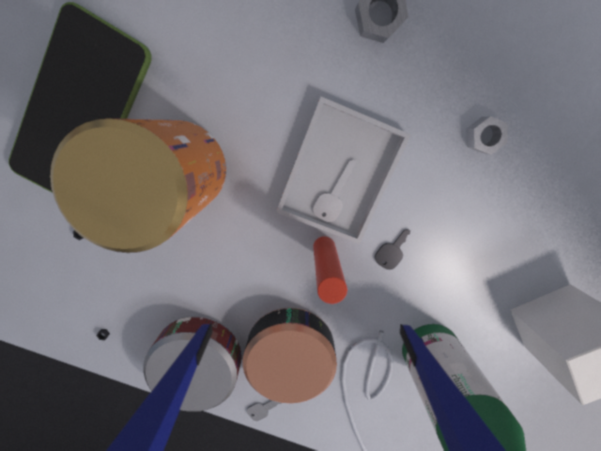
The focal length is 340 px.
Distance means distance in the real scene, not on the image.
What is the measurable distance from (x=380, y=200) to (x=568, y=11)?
194mm

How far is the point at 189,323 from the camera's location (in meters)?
0.31

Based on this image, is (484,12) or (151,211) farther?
(484,12)

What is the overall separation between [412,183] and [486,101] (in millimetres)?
85

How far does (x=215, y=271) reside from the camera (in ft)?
1.04

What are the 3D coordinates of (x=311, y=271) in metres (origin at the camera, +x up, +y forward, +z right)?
(-0.042, 0.316, 0.010)

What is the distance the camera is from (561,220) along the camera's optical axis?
0.30m

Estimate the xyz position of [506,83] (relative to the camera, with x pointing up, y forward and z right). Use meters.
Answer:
(0.112, 0.270, 0.162)

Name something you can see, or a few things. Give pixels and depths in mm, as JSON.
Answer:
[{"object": "bottle", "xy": [469, 386], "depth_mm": 253}, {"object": "cylinder", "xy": [329, 271], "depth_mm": 234}, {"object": "tray", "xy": [328, 162], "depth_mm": 285}, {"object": "key", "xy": [331, 198], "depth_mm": 290}, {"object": "can", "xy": [135, 179], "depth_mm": 182}]

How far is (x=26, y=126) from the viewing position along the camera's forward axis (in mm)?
272

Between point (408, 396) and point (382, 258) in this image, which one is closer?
point (382, 258)

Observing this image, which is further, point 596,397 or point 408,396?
point 408,396

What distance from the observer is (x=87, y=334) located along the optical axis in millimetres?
336

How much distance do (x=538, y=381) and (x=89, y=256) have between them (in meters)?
0.46

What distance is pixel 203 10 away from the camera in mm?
256

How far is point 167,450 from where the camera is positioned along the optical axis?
1.39 m

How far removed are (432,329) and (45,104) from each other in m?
0.38

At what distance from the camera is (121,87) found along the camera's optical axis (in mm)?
264
